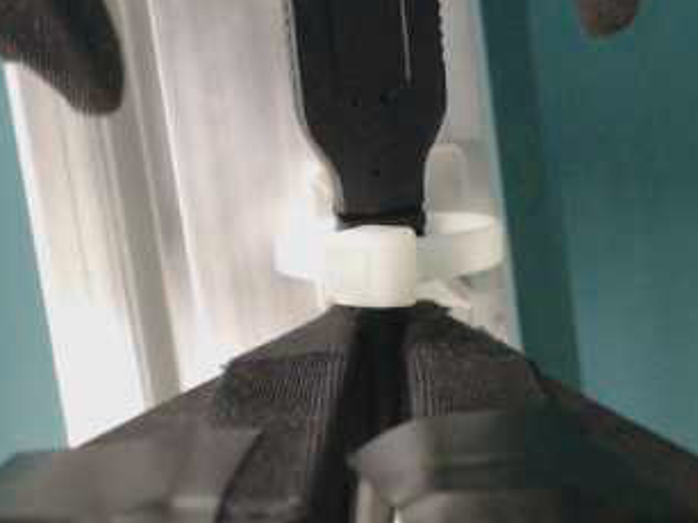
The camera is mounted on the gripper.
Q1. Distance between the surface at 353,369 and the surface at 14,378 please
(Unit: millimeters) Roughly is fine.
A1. 101 mm

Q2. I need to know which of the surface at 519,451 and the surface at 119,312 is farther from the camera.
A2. The surface at 119,312

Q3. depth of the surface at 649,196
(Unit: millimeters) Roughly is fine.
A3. 213 mm

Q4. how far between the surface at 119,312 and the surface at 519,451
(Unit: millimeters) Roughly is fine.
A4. 100 mm

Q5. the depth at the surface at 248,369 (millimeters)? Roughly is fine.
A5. 128 mm

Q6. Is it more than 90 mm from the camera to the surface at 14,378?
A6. Yes

